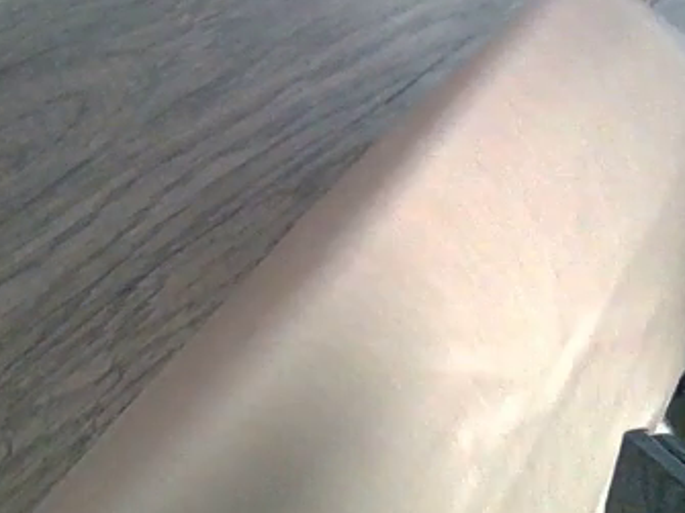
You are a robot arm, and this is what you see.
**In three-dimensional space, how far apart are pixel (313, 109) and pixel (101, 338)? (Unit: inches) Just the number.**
5.5

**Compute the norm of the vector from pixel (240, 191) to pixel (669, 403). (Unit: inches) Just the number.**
8.3

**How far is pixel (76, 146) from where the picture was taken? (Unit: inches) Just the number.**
12.0

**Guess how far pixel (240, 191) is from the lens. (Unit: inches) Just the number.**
13.0

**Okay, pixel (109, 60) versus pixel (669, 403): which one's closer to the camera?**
pixel (669, 403)

